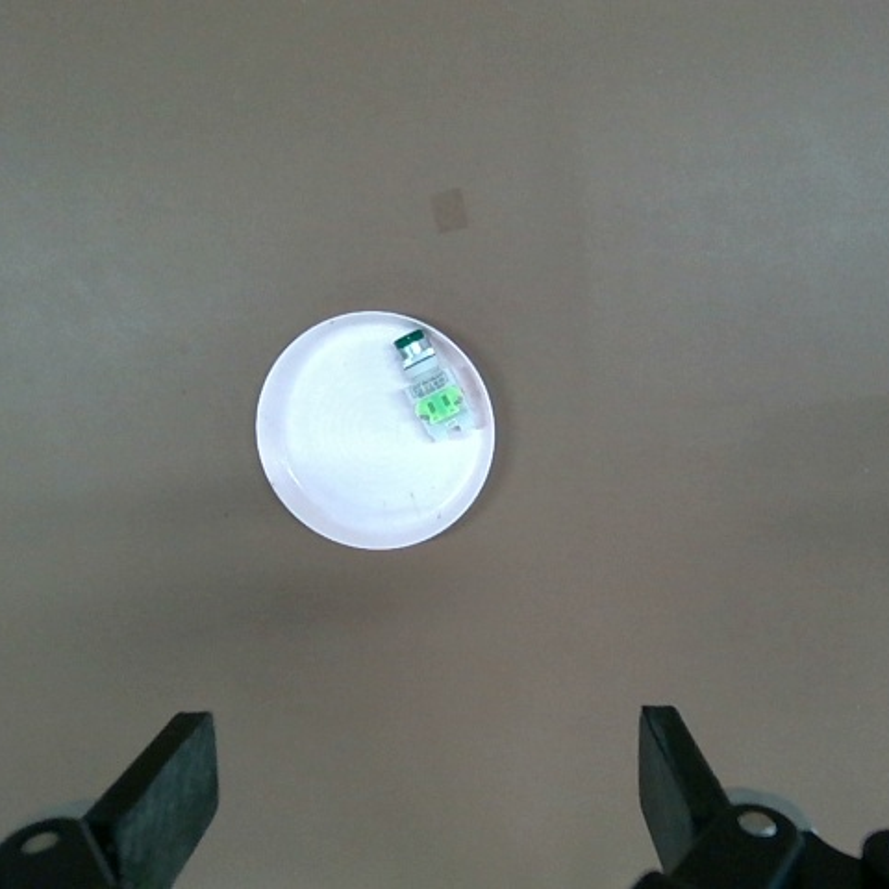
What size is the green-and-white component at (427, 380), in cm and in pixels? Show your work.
Actual size ≈ 7.8 cm
Edge pixels: (405, 335), (453, 430)
Size in the image = √((453 − 405)² + (430 − 335)²) = 106 px
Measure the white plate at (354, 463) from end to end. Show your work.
Actual size ≈ 18.5 cm
Edge pixels: (289, 345), (460, 515)
Size in the image = √((460 − 289)² + (515 − 345)²) = 241 px
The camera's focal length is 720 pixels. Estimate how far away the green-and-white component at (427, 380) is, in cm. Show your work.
Distance = focal length × actual size ÷ size in the image = 720 × 7.8 ÷ 106 = 53.0 cm
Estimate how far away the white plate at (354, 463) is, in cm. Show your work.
Distance = focal length × actual size ÷ size in the image = 720 × 18.5 ÷ 241 = 55.3 cm
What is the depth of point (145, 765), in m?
0.125
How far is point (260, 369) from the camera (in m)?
0.565
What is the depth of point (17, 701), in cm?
62.1
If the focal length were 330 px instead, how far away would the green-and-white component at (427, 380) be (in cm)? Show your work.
Distance = focal length × actual size ÷ size in the image = 330 × 7.8 ÷ 106 = 24.3 cm
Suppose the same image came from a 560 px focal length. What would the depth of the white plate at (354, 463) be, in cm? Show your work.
Distance = focal length × actual size ÷ size in the image = 560 × 18.5 ÷ 241 = 43.0 cm
